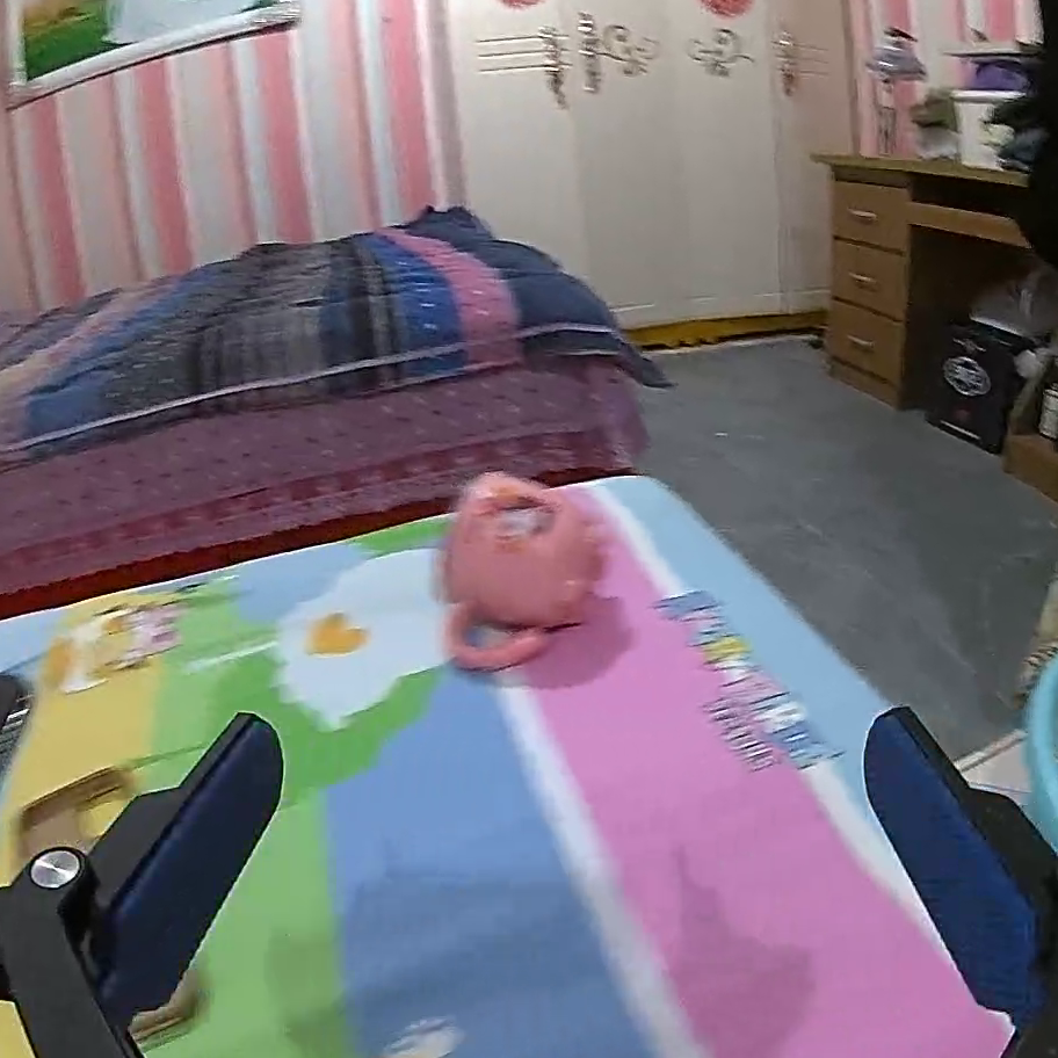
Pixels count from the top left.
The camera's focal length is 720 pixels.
Operator: For the log: distance between the pink rounded plastic toy at column 519, row 557 and the bright cartoon-print cloth at column 453, row 884, in cm? Use a full sentence.
Robot: The pink rounded plastic toy and the bright cartoon-print cloth sit about 16.3 centimetres from each other.
Operator: What's the distance to the pink rounded plastic toy from the camera position, in cm? Use a full sentence.
Robot: Measured from the camera, the pink rounded plastic toy is 35.6 centimetres away.
Operator: Which object lies further away from the lens, the dark patterned quilt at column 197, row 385 or the white wardrobe? Use a full sentence.
Robot: Looking at the dark patterned quilt and the white wardrobe, the one further back is the white wardrobe.
Operator: Teleop here, how wide is the pink rounded plastic toy so I can set the jaws, in cm? Use a full sentence.
Robot: A grasp on the pink rounded plastic toy requires a jaw opening of about 8.1 centimetres.
Operator: Tell me how far into the scene the bright cartoon-print cloth sits, measured from the camera. Use cm. Use a full sentence.
Robot: Measured from the camera, the bright cartoon-print cloth is 25.1 centimetres away.
